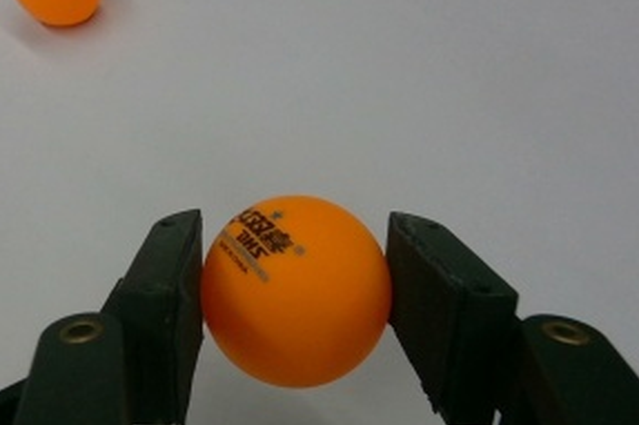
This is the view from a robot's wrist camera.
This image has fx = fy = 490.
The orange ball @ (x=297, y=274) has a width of 32mm.
